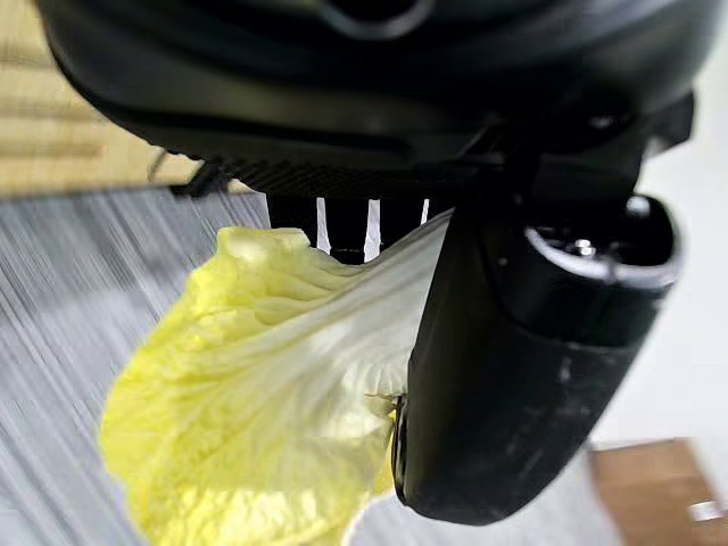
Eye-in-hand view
Operator: How far are the spot at pixel 601,266 and the spot at pixel 108,312 from each other?
1) 0.817 meters
2) 0.401 meters
Robot: 1) 0.817 meters
Operator: please estimate depth for the spot at pixel 42,223
1) 0.635 meters
2) 0.319 meters
Robot: 1) 0.635 meters
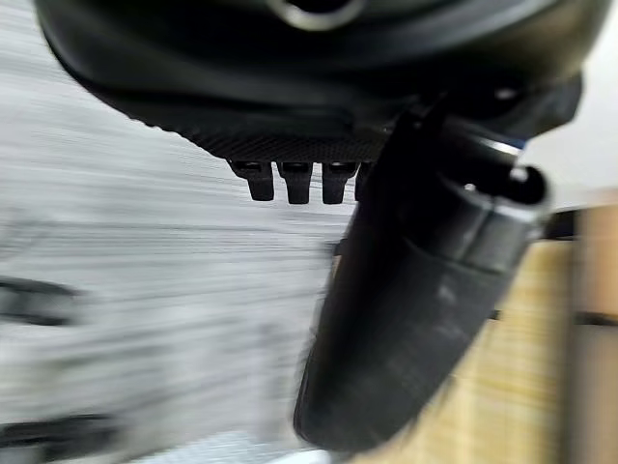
Operator: How far are the spot at pixel 42,316 and the spot at pixel 27,319 from each other? Report lengths in metres.
Robot: 0.019 meters
Operator: please estimate depth for the spot at pixel 42,316
1) 0.122 meters
2) 0.966 meters
3) 0.244 meters
4) 0.485 meters
Robot: 4) 0.485 meters
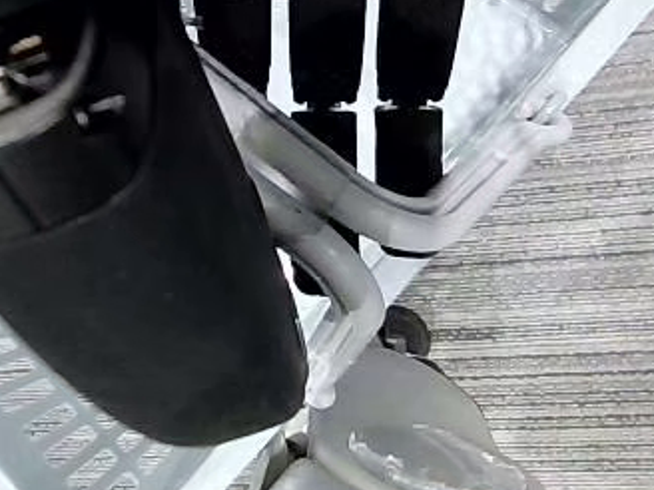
Operator: How far are the spot at pixel 30,405 and the spot at pixel 633,132 from each other?
1) 1.069 meters
2) 0.494 meters
3) 4.996 meters
4) 2.311 meters
Robot: 2) 0.494 meters
Operator: please estimate depth for the spot at pixel 132,455
1) 0.303 meters
2) 0.596 meters
3) 1.173 meters
Robot: 1) 0.303 meters
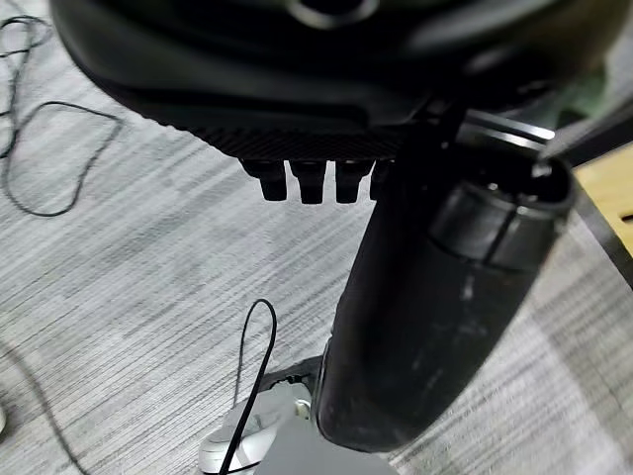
Operator: How far are the spot at pixel 71,394 and the spot at pixel 471,212 from each other?
1) 0.778 meters
2) 1.634 meters
3) 0.371 meters
Robot: 1) 0.778 meters
Operator: please estimate depth for the spot at pixel 138,351
1) 1.014 meters
2) 0.579 meters
Robot: 2) 0.579 meters
